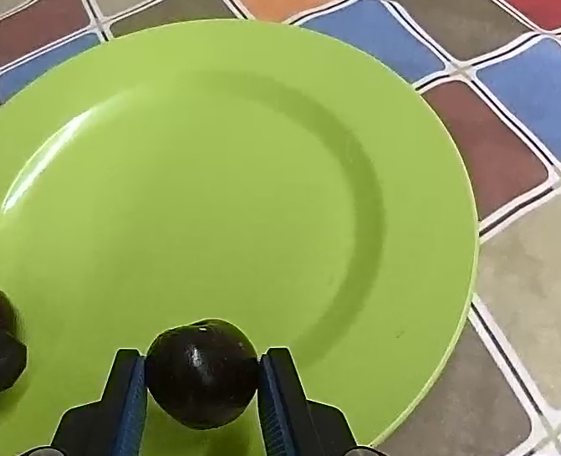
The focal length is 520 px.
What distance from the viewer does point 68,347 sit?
0.168 m

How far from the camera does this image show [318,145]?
0.209m

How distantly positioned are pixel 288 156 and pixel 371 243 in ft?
0.173

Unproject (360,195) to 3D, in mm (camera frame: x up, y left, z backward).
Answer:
(12, -30, -193)

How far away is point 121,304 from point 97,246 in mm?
28

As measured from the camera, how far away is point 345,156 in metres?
0.203

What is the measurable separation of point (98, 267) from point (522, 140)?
19.0 cm

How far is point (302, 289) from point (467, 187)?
2.75 inches

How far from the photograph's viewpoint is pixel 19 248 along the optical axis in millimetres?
191

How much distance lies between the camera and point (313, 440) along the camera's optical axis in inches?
3.45

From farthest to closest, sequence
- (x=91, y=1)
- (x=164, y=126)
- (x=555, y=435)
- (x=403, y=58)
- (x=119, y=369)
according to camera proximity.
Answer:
(x=91, y=1)
(x=403, y=58)
(x=164, y=126)
(x=555, y=435)
(x=119, y=369)

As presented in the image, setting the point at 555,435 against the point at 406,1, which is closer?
the point at 555,435

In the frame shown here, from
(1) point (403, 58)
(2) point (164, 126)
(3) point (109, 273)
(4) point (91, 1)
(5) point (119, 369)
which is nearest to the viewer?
(5) point (119, 369)

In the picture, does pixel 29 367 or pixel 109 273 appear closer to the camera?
pixel 29 367

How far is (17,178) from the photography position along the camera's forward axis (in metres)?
0.205

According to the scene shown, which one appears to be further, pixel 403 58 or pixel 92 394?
pixel 403 58

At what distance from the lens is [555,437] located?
14.6 centimetres

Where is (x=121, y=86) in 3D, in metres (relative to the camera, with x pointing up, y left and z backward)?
(0.067, 0.074, -0.229)

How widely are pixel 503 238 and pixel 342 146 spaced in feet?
0.243

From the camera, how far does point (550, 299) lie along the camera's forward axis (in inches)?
6.82

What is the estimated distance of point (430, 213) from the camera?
176mm

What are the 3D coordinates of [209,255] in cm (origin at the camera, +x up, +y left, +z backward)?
(-1.0, 2.6, -18.7)
